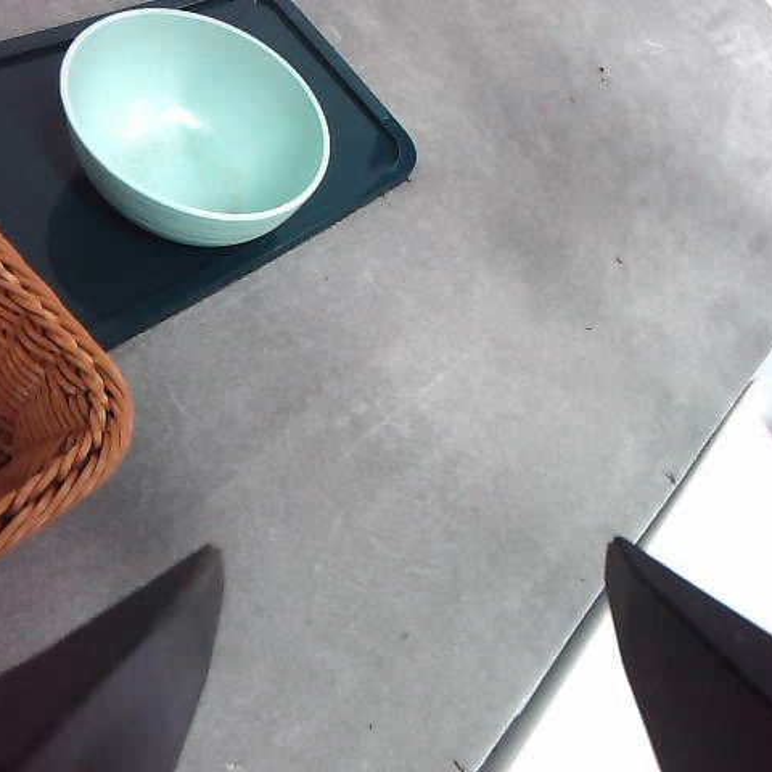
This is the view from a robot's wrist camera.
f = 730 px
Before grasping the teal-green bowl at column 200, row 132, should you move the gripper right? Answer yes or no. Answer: No.
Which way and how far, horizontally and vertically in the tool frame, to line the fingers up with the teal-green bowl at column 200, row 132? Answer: Left: 0.119 meters and up: 0.061 meters.
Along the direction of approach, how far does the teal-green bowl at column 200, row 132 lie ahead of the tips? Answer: 0.315 meters.
